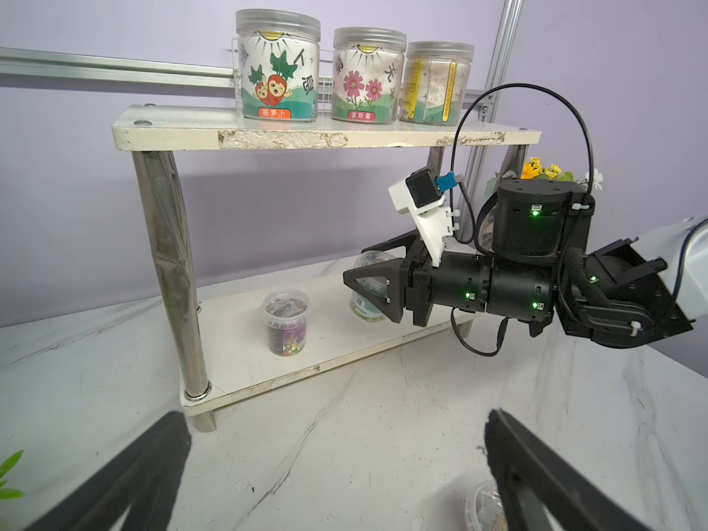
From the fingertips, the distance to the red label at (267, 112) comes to 28.7cm.
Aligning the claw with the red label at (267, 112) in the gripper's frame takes 7.2cm to the left and 7.1cm up.
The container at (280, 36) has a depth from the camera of 27.7cm.
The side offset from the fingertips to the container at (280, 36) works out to 5.5cm to the left.
